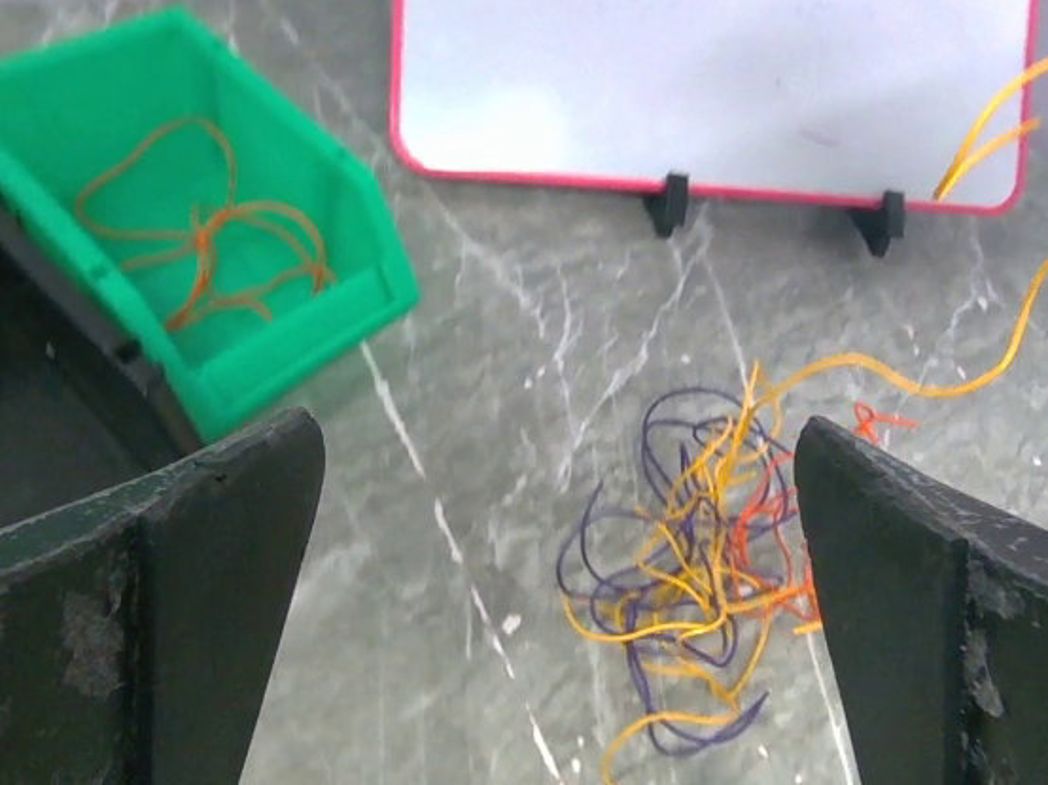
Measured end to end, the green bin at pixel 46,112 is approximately 19 centimetres.
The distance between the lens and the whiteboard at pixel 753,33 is 50 centimetres.
